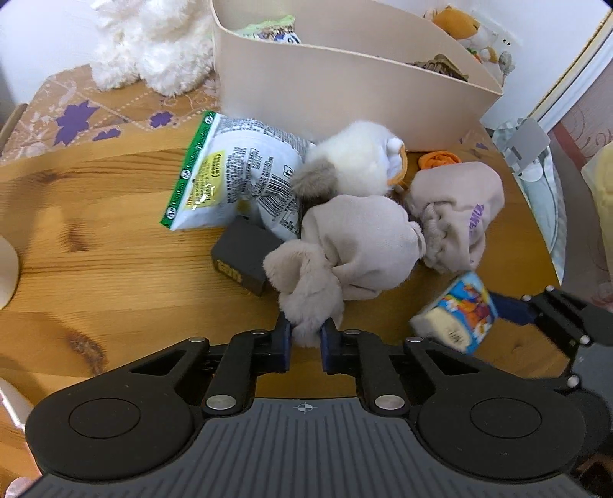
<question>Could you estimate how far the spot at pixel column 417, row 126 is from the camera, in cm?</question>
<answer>23.1 cm.</answer>
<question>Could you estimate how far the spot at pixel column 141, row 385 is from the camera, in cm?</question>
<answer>6.2 cm.</answer>
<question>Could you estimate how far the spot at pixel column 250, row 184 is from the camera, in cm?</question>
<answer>17.9 cm.</answer>
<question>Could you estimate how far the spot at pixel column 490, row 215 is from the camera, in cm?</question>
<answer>19.3 cm.</answer>
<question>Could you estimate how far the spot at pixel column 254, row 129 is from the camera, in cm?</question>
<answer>17.5 cm.</answer>
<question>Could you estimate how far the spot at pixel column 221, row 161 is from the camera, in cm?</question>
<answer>16.7 cm.</answer>
